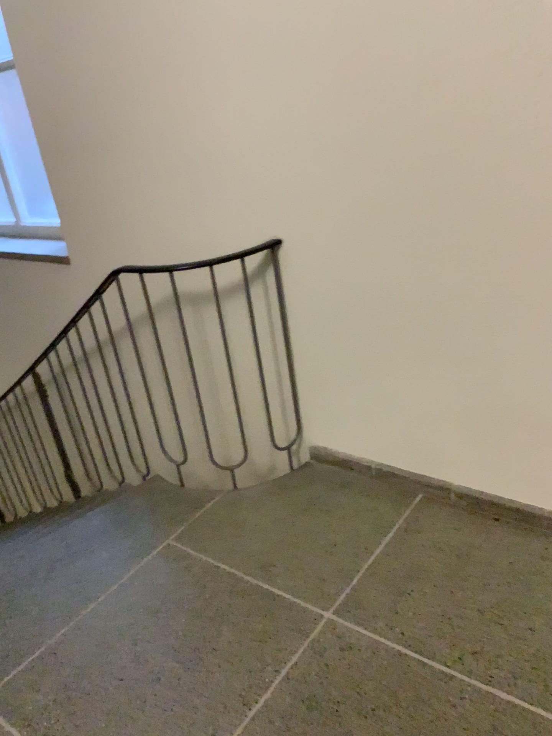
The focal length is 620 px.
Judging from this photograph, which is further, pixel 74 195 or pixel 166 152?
pixel 74 195

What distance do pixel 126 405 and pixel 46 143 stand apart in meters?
1.25

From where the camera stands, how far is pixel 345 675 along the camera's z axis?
1.58m

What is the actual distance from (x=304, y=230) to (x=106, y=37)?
1.07 m

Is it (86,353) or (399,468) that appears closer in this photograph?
(399,468)

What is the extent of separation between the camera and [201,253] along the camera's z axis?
2.48 meters

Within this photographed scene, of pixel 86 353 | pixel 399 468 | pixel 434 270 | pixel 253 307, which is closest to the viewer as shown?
pixel 434 270

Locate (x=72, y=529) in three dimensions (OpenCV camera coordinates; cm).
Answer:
(-77, 64, 233)

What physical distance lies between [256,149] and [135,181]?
67 cm

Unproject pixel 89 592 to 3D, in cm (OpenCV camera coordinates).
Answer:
(-60, 75, 199)

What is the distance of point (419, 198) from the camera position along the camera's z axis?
180 centimetres

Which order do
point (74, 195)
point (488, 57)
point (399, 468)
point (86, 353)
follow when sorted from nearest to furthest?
point (488, 57), point (399, 468), point (74, 195), point (86, 353)

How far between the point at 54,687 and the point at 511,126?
192cm

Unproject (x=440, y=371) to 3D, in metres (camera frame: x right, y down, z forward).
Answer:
(0.54, 0.04, 2.00)

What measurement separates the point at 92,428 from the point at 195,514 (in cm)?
100

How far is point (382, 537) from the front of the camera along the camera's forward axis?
2023mm

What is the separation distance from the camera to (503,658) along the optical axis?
1.56 meters

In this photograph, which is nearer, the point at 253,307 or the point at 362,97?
the point at 362,97

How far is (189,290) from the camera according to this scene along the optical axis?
2.62 meters

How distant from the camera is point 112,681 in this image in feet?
5.50

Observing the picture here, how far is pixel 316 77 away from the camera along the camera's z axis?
184cm

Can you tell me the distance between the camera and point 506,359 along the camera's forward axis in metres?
1.83

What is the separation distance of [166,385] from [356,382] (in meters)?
0.85
